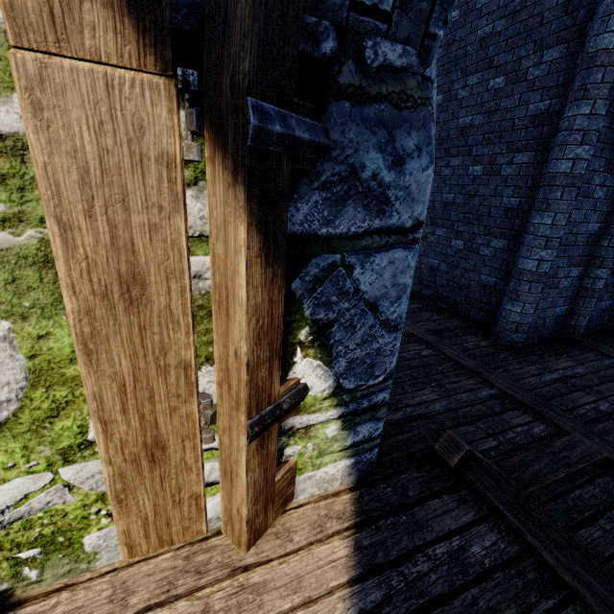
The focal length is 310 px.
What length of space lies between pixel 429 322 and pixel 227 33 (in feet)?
20.1

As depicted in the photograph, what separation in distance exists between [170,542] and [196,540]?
134mm

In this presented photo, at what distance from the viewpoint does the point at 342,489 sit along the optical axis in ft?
6.75

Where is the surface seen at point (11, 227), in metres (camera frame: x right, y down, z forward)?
(-0.92, -0.25, 0.95)

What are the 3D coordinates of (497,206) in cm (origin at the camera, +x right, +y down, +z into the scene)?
(367, -193, 591)

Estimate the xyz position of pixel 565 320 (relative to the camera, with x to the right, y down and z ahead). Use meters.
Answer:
(4.97, 0.27, 5.91)

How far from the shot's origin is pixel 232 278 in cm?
112

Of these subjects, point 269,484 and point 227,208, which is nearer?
point 227,208

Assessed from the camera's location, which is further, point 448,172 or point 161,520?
point 448,172

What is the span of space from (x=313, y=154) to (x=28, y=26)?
2.82 feet

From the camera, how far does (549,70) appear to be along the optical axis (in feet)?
16.2

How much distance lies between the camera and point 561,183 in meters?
4.63

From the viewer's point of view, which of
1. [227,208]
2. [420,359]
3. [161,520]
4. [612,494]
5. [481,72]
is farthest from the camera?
[481,72]

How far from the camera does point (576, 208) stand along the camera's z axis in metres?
4.81

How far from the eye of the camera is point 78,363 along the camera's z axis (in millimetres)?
1164

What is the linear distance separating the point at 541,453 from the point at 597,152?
175 inches

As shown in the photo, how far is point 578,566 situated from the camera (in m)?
1.68

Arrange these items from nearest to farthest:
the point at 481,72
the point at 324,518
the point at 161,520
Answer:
the point at 161,520 → the point at 324,518 → the point at 481,72

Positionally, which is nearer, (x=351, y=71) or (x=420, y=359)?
(x=351, y=71)

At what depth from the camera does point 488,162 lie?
6.00 meters

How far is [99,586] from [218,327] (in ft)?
4.70

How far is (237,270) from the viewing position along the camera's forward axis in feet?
3.57

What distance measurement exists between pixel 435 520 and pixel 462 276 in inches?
231
